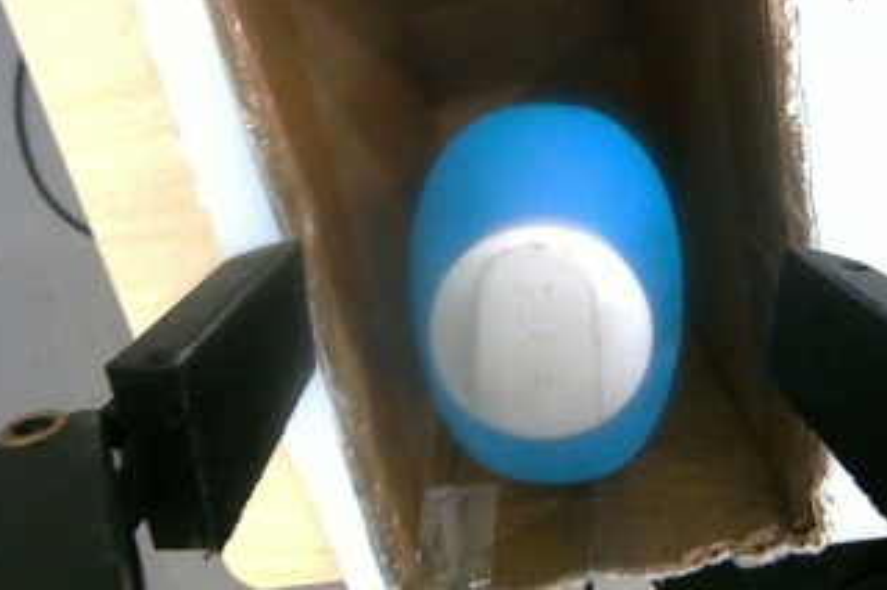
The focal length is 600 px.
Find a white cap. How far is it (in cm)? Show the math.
Location: (541, 333)
Endpoints: (434, 350), (650, 314)
Size in pixels = √((650 - 434)² + (350 - 314)²) = 219 px
Physical size ≈ 3.3 cm
Distance from the camera = focal length × physical size / size in pixels = 600 × 3.3 / 219 = 9.0 cm
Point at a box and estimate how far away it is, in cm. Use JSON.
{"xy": [400, 29], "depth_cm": 23.2}
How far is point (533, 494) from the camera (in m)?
0.165
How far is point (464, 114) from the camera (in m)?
0.265
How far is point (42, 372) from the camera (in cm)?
114.7
